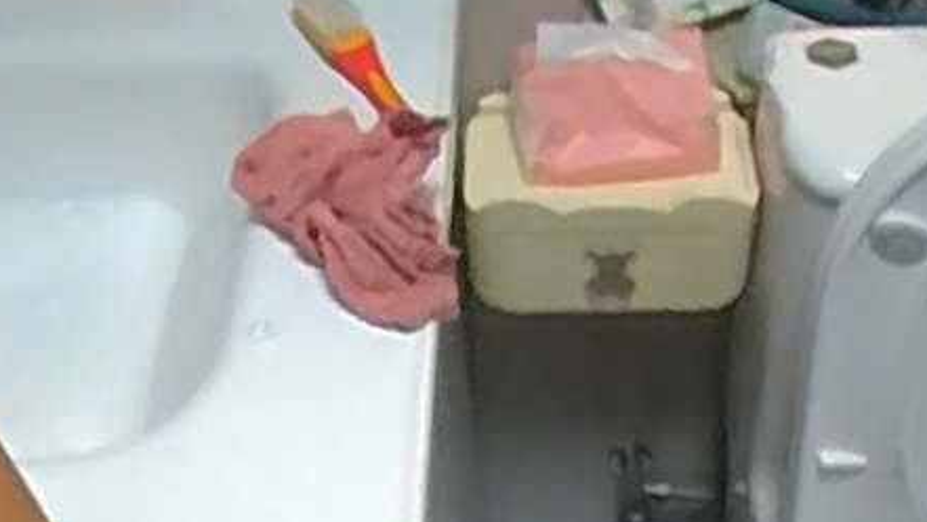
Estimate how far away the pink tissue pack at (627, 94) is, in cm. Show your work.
Endpoints: (509, 104), (715, 104)
Physical size ≈ 15.3 cm
Apparent size = 715 − 509 = 206 px
Focal length ≈ 1350 px
Distance = focal length × physical size / apparent size = 1350 × 15.3 / 206 = 100.3 cm
